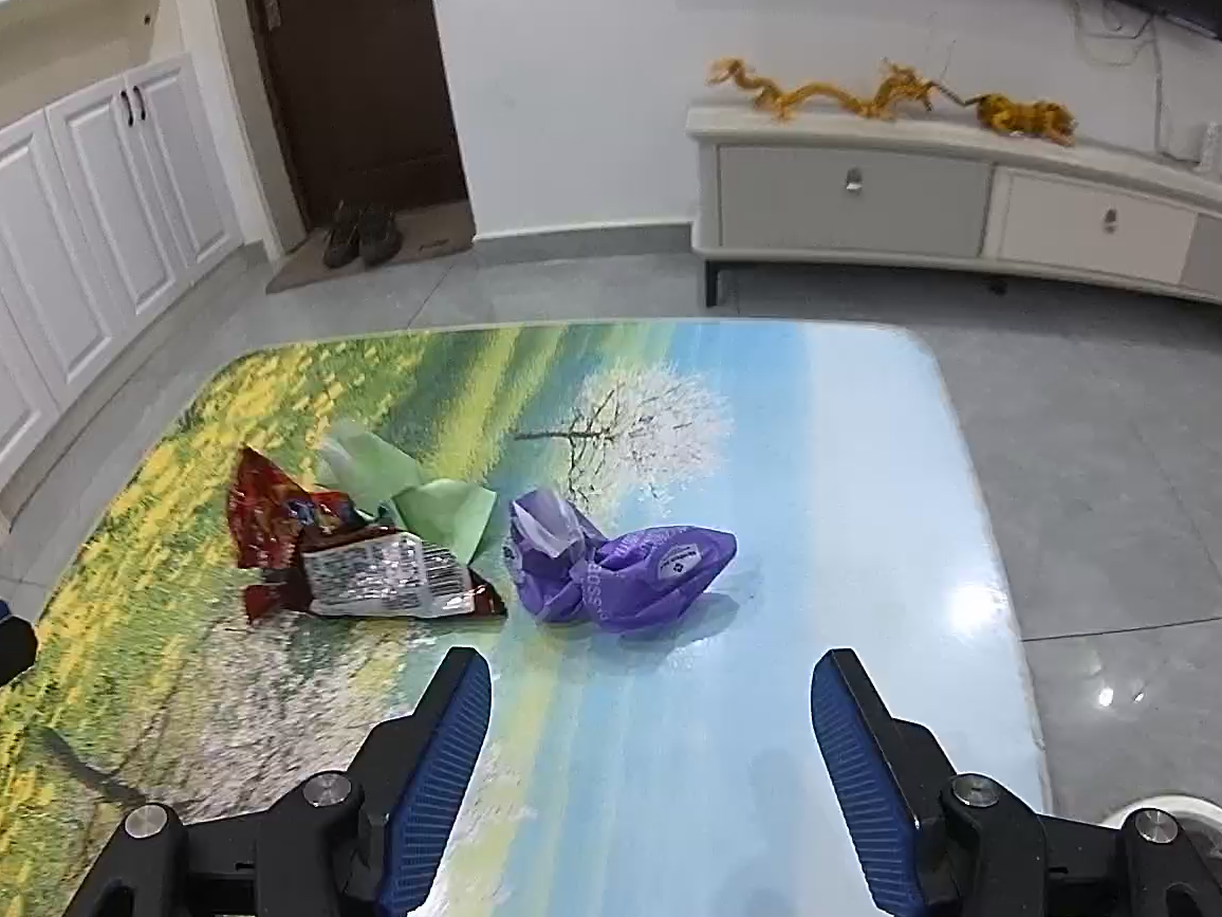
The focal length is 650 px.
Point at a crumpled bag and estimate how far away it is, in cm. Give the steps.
Pixel: (635, 576)
Edge pixels: (505, 546), (699, 593)
Span in pixels = sqrt((699 - 505)^2 + (593 - 546)^2) = 200 px
True span ≈ 8.2 cm
Distance from the camera = focal length * true span / span in pixels = 650 * 8.2 / 200 = 26.6 cm
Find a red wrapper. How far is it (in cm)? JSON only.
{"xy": [270, 513], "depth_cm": 29.3}
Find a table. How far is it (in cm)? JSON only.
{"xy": [847, 448], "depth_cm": 34.0}
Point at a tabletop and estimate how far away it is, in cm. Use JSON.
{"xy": [847, 513], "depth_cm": 30.7}
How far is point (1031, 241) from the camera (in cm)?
119.2
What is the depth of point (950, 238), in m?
1.22
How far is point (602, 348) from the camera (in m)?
0.43
